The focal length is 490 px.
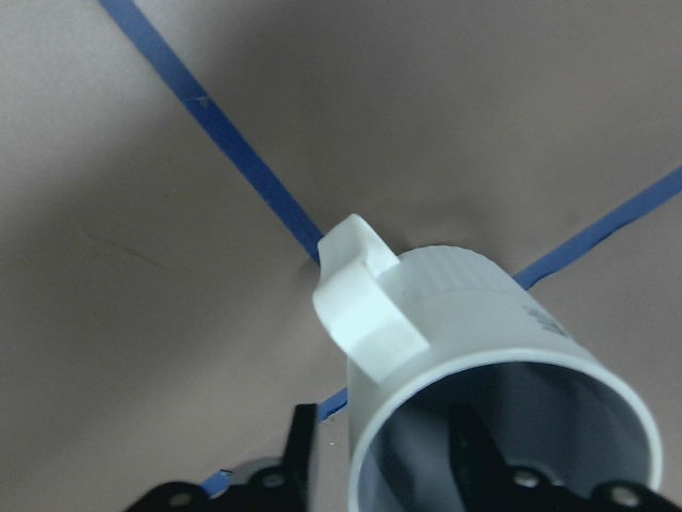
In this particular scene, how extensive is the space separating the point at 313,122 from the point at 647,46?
0.422 ft

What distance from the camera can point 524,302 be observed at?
157 mm

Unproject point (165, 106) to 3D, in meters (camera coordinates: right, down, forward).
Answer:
(-0.068, -0.058, 0.189)

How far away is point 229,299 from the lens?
0.214 m

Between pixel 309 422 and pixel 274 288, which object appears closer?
pixel 309 422

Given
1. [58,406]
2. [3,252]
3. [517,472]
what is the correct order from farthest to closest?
[58,406] → [3,252] → [517,472]

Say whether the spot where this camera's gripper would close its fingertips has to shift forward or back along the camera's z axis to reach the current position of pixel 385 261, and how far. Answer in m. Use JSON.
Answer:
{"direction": "forward", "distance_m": 0.029}

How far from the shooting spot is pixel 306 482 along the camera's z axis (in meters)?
0.120

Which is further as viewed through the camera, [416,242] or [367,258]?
[416,242]

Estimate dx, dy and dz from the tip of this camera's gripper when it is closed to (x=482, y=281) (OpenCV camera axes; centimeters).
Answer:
(3.4, -5.0, 0.7)

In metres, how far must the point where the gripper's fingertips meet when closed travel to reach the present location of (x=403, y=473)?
0.030

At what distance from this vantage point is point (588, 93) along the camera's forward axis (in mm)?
190

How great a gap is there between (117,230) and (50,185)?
31mm

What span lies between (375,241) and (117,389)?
0.140m

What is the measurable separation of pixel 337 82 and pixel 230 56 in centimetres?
4.1

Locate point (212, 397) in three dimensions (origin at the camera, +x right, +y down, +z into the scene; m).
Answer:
(-0.061, 0.065, 0.230)

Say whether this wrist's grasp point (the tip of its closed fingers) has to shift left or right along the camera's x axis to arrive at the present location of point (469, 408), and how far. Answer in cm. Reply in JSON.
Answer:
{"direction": "right", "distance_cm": 2.6}

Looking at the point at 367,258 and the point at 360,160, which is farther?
the point at 360,160

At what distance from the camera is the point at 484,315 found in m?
0.137

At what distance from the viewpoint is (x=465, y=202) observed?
20.3 cm

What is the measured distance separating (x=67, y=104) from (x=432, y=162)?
142 millimetres

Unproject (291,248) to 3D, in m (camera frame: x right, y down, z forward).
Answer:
(-0.022, -0.004, 0.208)

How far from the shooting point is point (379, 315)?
0.126 m

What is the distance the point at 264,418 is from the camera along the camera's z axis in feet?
0.768

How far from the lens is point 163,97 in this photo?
0.188 m

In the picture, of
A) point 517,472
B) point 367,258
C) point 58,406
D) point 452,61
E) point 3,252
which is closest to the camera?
point 517,472

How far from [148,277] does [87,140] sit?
0.196ft
